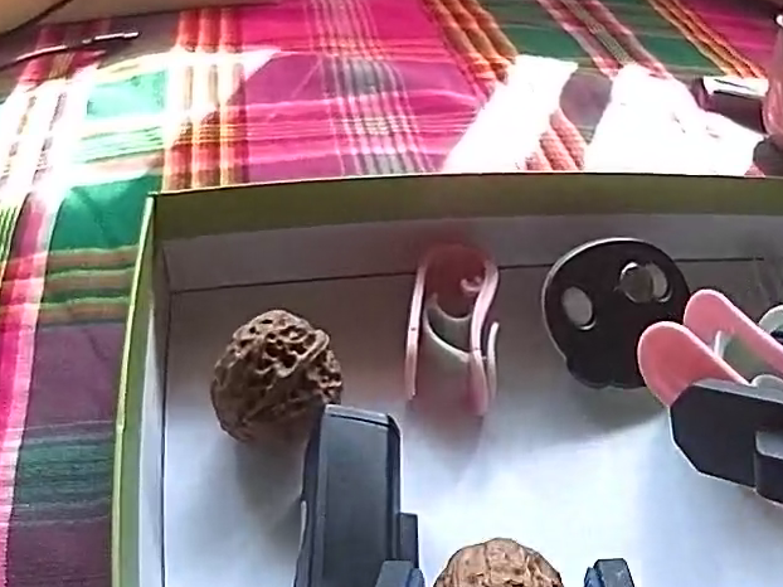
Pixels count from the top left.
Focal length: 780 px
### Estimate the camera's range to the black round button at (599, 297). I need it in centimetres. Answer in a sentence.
The camera is 20.1 centimetres from the black round button at (599, 297).

